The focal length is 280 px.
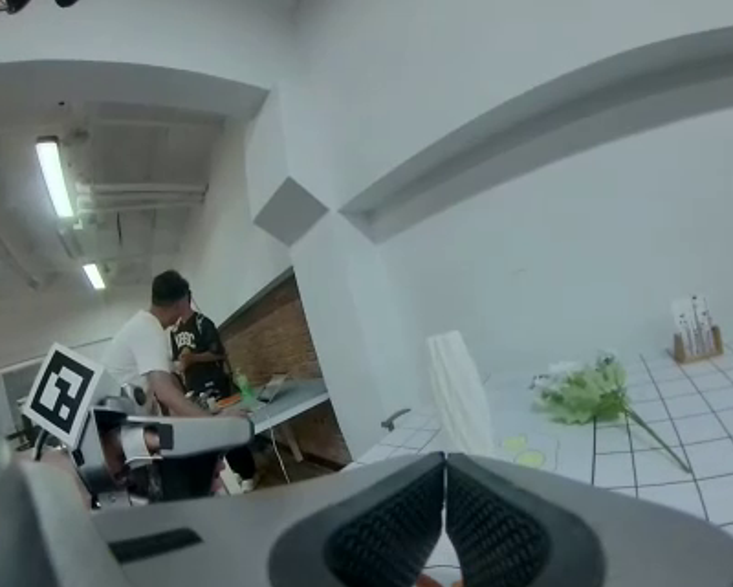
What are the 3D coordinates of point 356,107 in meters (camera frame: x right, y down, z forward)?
(-0.073, -0.723, 1.014)

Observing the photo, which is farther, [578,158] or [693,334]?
[578,158]

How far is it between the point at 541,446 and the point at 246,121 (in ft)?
5.787

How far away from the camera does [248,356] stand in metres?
2.825

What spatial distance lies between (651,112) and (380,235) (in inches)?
41.15

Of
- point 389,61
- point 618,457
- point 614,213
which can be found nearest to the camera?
point 618,457

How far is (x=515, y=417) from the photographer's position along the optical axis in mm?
437

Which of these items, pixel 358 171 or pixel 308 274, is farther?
pixel 308 274

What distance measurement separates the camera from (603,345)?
57.5cm

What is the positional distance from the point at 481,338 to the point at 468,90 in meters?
0.786

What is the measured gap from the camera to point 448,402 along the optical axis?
318mm

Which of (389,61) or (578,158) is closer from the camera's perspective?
(578,158)

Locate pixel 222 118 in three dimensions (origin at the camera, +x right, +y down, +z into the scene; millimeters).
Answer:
(-1426, -1619, 2427)

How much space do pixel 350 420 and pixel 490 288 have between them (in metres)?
0.884

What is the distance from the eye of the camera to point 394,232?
3.705 feet

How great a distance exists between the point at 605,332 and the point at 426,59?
1024 mm

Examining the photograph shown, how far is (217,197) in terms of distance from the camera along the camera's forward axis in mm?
2587

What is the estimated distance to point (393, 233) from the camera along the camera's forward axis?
113.5cm

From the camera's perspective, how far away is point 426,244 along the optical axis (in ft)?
3.338

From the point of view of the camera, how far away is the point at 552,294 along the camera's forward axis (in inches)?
26.93

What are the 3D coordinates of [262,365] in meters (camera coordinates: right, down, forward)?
(-0.969, 0.643, 2.560)

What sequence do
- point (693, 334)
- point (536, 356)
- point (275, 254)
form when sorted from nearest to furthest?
1. point (693, 334)
2. point (536, 356)
3. point (275, 254)

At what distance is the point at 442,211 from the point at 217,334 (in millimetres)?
2077
